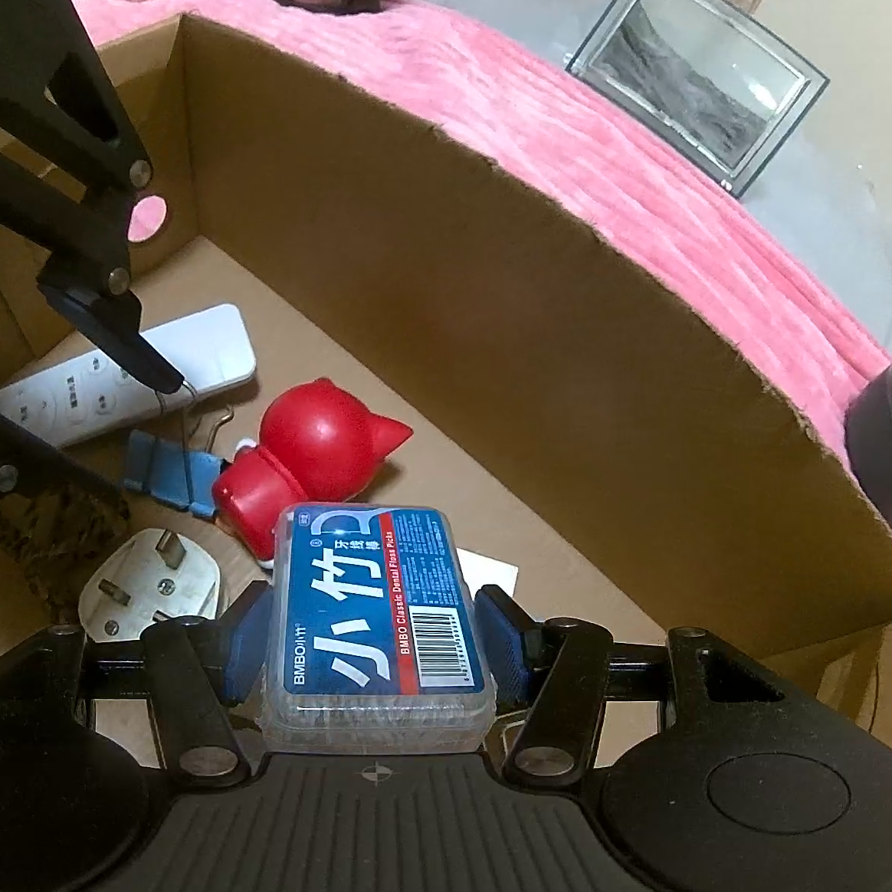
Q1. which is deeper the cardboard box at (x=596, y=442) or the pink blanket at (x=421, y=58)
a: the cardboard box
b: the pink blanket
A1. b: the pink blanket

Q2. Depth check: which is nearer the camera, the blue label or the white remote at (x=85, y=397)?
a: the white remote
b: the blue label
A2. b: the blue label

